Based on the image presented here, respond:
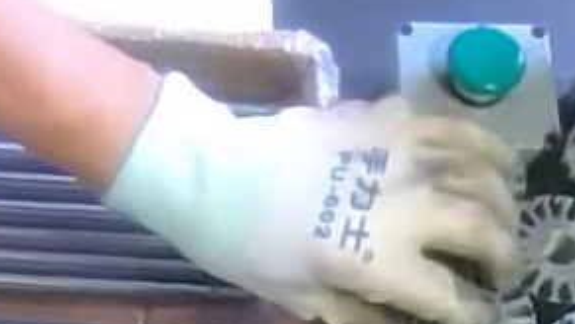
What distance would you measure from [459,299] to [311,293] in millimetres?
61

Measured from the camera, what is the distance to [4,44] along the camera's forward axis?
1.366 ft

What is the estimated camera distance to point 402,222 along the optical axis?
1.395 feet

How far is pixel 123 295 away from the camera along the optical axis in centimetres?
66.5

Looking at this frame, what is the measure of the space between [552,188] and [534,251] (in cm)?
3.9

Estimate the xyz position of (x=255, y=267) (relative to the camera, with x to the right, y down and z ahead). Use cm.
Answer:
(-1.3, 4.2, 44.3)

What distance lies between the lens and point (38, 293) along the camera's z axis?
662 mm

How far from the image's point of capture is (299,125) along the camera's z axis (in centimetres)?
45.0

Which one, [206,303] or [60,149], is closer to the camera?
[60,149]

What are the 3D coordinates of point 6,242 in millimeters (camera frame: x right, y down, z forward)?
(-165, 47, 649)

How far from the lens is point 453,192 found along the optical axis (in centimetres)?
44.2

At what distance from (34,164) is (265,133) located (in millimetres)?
223

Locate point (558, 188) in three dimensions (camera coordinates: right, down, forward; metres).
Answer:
(0.127, 0.013, 0.520)

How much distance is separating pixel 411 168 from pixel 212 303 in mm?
262

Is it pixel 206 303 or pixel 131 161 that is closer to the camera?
pixel 131 161

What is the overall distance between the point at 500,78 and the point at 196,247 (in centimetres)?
18.9

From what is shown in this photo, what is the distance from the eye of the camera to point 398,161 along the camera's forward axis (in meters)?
0.437

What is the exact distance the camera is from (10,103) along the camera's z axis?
43.0 cm

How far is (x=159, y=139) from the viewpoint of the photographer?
1.439 feet

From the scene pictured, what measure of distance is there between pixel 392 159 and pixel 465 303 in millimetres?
71
